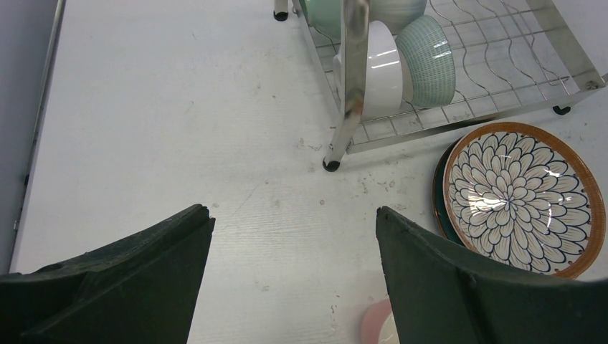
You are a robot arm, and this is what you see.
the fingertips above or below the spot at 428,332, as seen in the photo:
above
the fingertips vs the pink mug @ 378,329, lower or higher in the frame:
higher
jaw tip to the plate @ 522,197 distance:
39.1 cm
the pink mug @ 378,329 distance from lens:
34.4 cm
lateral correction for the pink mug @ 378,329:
right
